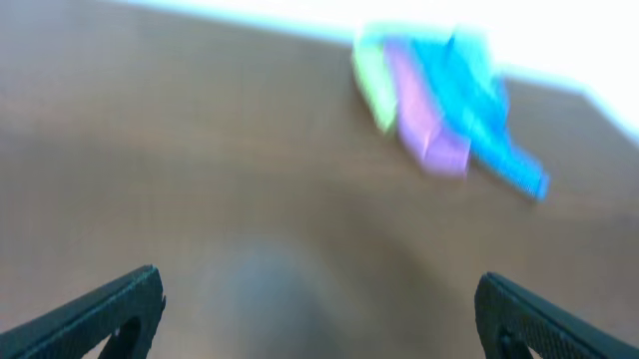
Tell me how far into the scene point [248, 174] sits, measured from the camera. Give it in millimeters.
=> It's about 309 mm away.
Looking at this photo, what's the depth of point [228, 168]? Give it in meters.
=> Estimated at 0.309 m.
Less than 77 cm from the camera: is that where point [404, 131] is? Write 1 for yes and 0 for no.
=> 1
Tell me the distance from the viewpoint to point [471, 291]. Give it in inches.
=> Maybe 10.5 in.
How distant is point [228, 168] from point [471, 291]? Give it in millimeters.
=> They're about 240 mm apart.
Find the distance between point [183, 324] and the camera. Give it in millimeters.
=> Estimated at 210 mm.
